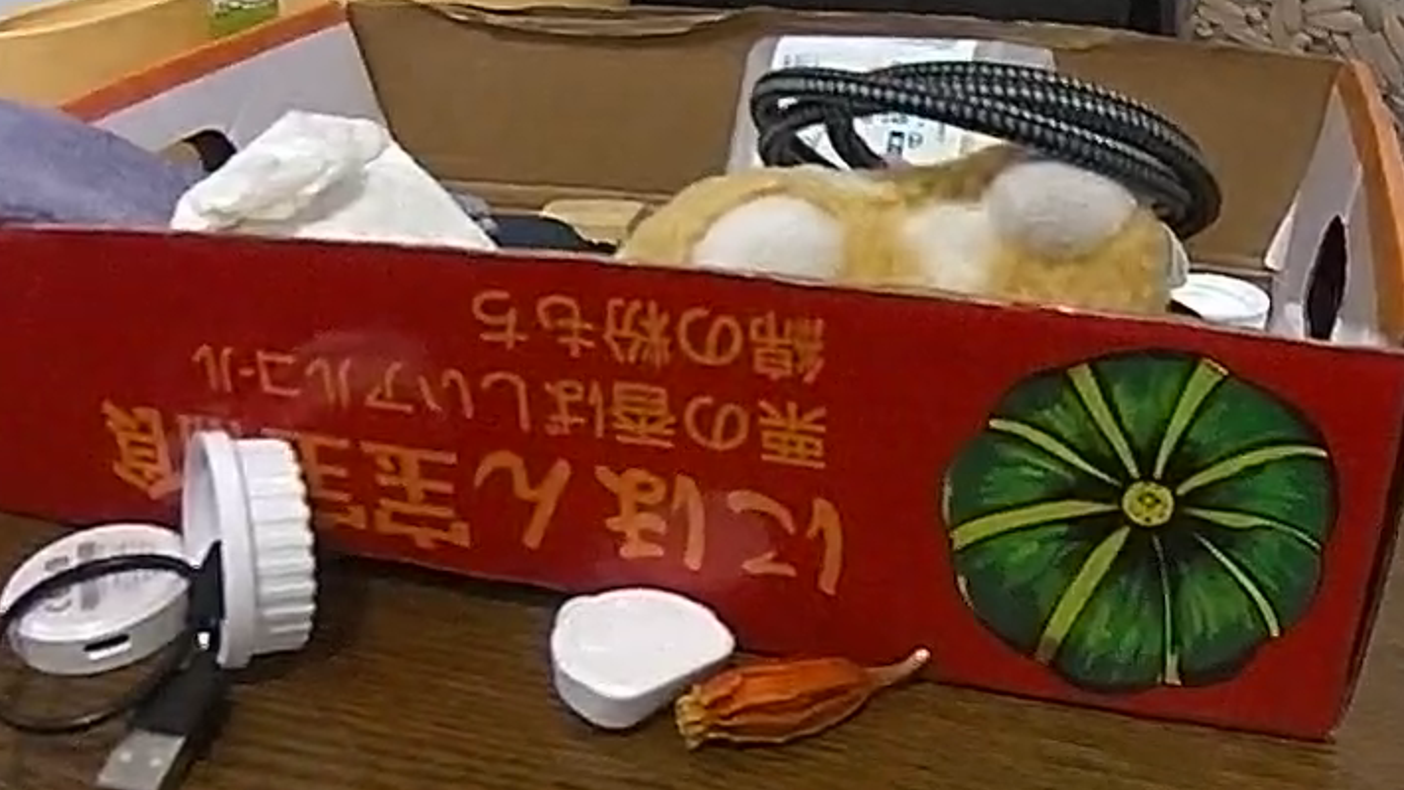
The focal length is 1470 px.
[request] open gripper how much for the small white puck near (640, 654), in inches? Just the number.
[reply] 1
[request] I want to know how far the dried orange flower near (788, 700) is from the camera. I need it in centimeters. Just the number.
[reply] 23
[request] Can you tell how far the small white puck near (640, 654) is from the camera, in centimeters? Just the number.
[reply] 23
